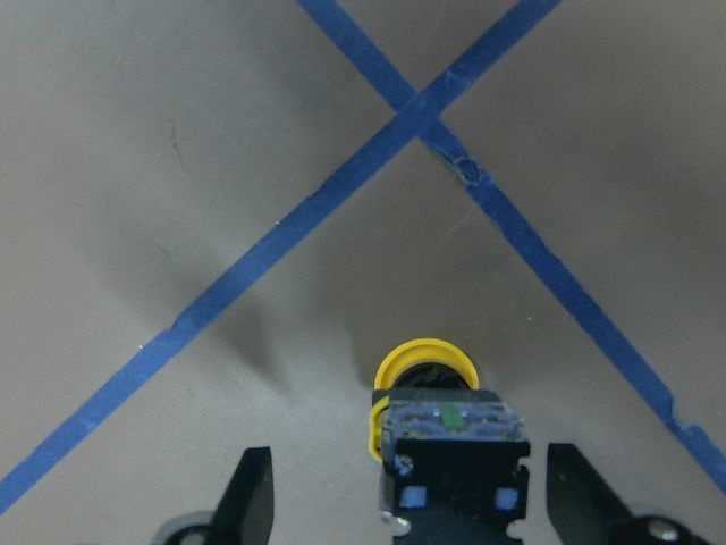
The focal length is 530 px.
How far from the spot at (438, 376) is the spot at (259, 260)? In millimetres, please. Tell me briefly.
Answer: distance from the spot at (259, 260) to the spot at (438, 376) is roughly 76 millimetres
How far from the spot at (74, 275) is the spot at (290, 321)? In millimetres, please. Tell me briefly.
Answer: distance from the spot at (290, 321) to the spot at (74, 275) is roughly 81 millimetres
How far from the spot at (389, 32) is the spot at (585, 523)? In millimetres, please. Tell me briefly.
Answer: distance from the spot at (585, 523) to the spot at (389, 32) is roughly 159 millimetres
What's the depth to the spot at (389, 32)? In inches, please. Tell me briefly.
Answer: The spot at (389, 32) is at a depth of 7.2 inches.
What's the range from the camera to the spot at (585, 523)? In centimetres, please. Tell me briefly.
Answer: From the viewpoint of this photo, the spot at (585, 523) is 12.1 centimetres away.
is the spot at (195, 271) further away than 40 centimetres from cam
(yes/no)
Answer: No
